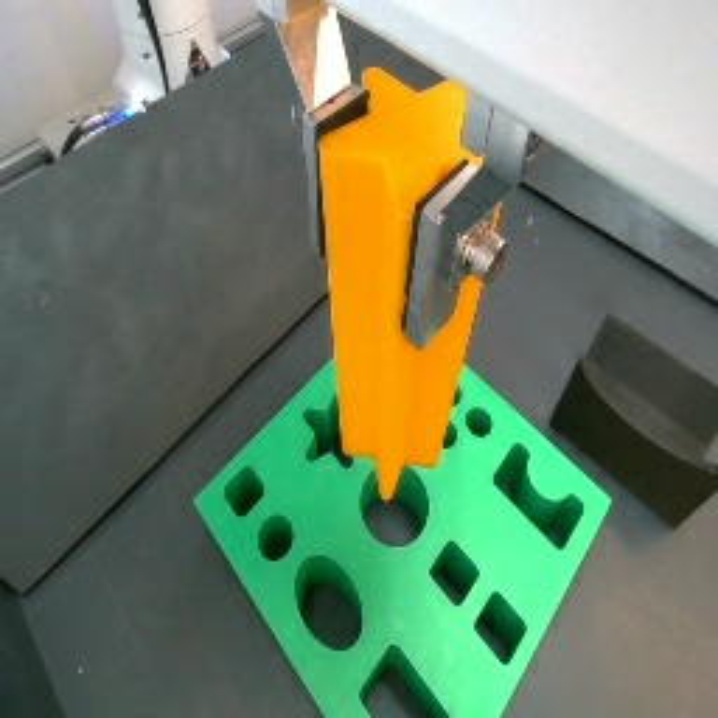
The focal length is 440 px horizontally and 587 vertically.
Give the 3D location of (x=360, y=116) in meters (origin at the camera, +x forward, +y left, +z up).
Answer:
(0.136, -0.003, 0.057)

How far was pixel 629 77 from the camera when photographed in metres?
0.064

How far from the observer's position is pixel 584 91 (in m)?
0.067

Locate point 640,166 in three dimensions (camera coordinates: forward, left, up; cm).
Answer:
(6.7, -4.4, 2.2)

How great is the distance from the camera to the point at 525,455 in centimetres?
35.4

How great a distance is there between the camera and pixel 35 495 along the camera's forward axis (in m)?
0.352

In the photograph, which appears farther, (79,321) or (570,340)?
(570,340)

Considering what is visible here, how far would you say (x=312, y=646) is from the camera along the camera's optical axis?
0.942ft

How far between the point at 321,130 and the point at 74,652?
363 mm

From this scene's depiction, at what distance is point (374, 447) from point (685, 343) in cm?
43.0

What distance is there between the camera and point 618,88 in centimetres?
6.5

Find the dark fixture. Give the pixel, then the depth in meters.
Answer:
(649,416), 0.361 meters

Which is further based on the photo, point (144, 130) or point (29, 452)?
point (144, 130)

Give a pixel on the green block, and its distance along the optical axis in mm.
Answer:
[424, 551], 315 mm

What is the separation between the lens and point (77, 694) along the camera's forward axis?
321 mm

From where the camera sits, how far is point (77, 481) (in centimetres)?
36.8

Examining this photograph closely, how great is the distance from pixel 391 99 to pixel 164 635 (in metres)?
0.338

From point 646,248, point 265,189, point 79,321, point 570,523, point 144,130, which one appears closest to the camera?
point 570,523

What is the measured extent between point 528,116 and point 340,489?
11.31 inches
